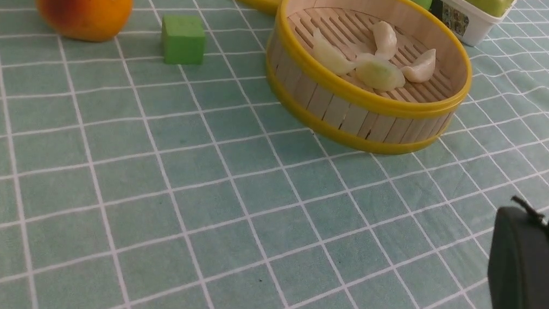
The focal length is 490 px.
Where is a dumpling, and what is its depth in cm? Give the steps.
Position in the image: (377, 71)
Opposite edges: (356, 65), (404, 83)
Size in the image = √((404 − 356)² + (83 − 65)²) = 51 px
Real size ≈ 5.8 cm
Distance from the camera = focal length × real size / size in the image = 490 × 5.8 / 51 = 55.7 cm
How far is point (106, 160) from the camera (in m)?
0.378
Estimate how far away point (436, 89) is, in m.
0.541
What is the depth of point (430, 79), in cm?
55.6
